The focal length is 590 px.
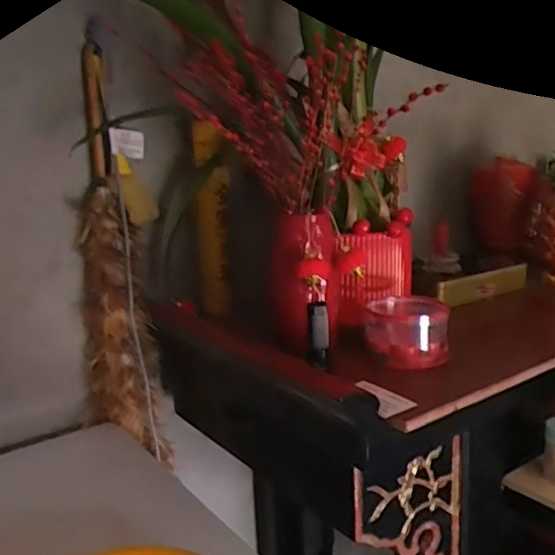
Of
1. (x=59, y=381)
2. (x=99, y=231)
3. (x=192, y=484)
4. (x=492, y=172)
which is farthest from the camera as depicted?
(x=492, y=172)

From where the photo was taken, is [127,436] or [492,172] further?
[492,172]

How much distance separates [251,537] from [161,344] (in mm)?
534

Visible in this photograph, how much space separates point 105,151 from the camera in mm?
947

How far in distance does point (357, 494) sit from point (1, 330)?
59.0cm

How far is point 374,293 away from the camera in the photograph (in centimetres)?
88.9

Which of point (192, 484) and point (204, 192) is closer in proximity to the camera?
point (204, 192)

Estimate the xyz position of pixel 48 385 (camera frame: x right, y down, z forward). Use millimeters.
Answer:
(-408, 194, 1059)

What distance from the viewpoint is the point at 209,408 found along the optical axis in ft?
3.811

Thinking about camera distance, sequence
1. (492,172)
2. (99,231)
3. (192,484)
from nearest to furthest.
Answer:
1. (99,231)
2. (192,484)
3. (492,172)

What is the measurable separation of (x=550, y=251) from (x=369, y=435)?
2.401 feet

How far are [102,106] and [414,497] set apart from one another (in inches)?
29.41

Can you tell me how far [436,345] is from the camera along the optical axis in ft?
2.601

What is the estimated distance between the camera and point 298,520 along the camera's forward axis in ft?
3.980

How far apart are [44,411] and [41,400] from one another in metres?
0.039

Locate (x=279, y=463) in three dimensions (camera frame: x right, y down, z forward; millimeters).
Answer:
(4, 374, 1194)

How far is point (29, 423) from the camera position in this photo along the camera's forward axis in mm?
1080

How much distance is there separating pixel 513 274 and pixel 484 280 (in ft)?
0.266

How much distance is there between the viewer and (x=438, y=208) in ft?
4.518

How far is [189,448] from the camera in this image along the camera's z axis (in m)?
1.184

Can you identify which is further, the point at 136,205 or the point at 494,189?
the point at 494,189

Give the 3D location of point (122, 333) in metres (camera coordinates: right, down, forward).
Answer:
(-0.255, 0.091, 0.976)

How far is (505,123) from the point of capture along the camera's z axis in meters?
1.594
